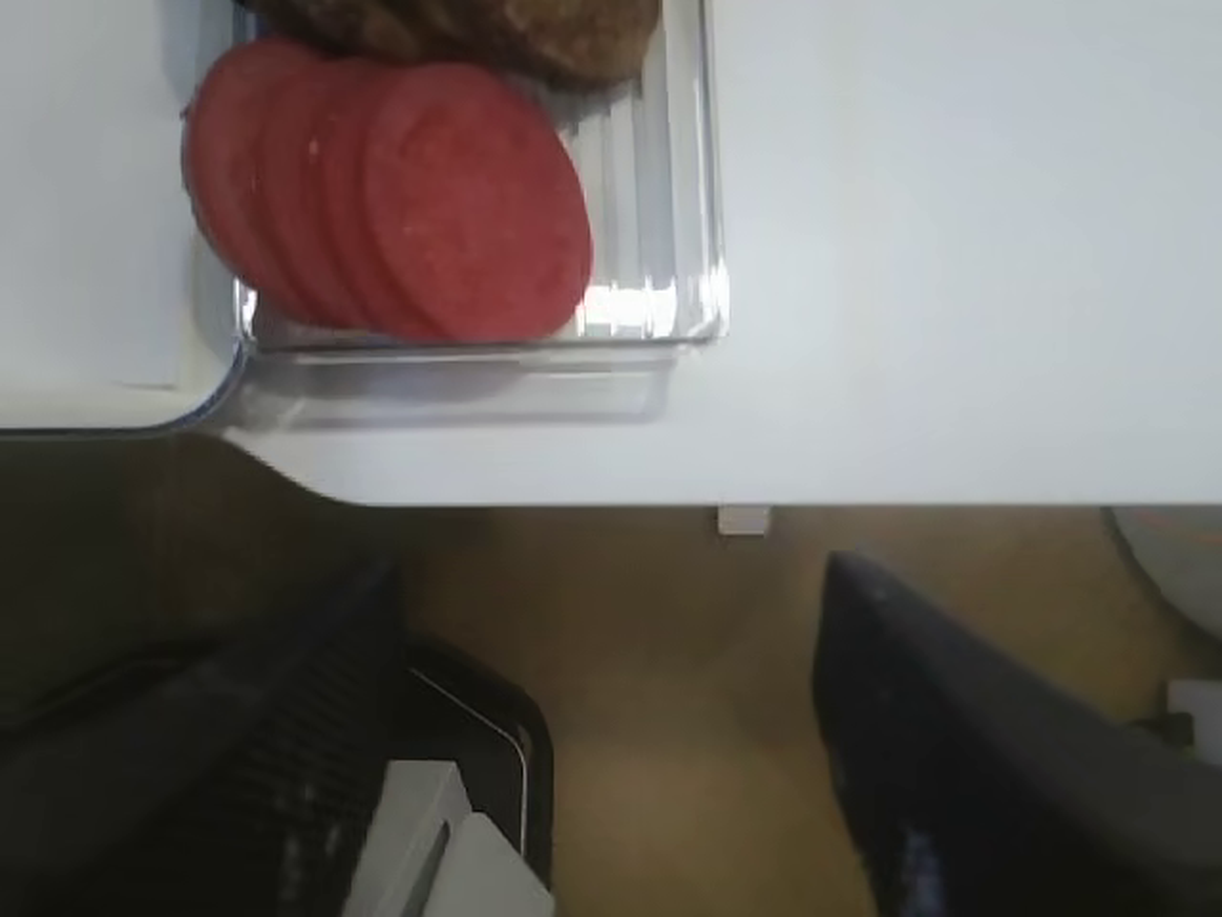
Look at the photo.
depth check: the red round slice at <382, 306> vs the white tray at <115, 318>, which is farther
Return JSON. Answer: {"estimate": "white tray"}
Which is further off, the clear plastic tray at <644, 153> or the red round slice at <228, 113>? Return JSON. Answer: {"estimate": "clear plastic tray"}
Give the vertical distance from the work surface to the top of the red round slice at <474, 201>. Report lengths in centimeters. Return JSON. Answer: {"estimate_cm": 5}
